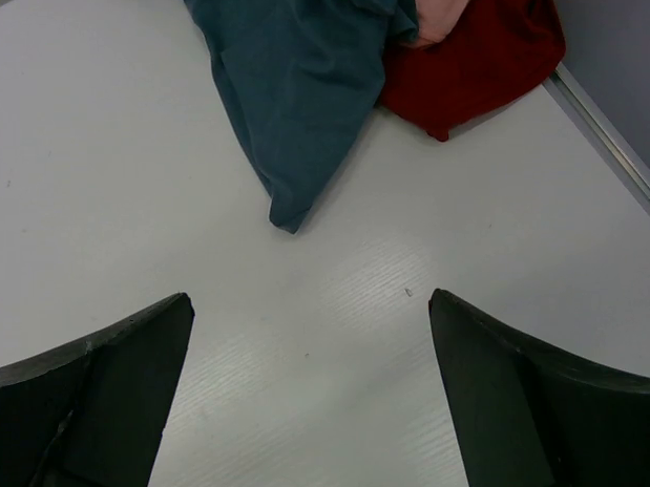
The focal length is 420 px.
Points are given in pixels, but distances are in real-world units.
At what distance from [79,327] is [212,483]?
0.160m

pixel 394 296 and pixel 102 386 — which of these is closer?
pixel 102 386

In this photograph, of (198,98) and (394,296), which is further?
(198,98)

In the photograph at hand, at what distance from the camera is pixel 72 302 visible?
332mm

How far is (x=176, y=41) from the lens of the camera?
0.391 m

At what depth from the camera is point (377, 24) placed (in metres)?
0.301

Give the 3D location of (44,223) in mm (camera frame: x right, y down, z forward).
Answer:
(-241, -18, 352)

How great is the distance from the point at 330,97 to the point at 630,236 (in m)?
0.257

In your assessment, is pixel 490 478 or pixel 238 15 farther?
pixel 238 15

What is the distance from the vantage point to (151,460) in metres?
0.116

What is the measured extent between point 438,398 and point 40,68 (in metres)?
0.459

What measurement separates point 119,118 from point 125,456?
348mm

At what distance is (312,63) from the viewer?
32.4 centimetres

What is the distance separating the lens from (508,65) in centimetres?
34.3

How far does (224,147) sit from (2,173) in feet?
0.663

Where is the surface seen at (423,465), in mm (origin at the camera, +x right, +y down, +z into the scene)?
(69, 155, 284)

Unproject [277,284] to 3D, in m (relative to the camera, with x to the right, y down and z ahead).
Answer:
(-0.037, 0.033, 0.325)

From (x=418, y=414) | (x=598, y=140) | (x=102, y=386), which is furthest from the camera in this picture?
(x=598, y=140)

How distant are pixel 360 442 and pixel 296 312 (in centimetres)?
10.4

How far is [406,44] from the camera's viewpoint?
1.126 ft

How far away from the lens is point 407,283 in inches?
12.56

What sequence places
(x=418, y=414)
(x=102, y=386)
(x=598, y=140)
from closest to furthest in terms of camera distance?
(x=102, y=386), (x=418, y=414), (x=598, y=140)

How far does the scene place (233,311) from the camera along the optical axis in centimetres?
32.2
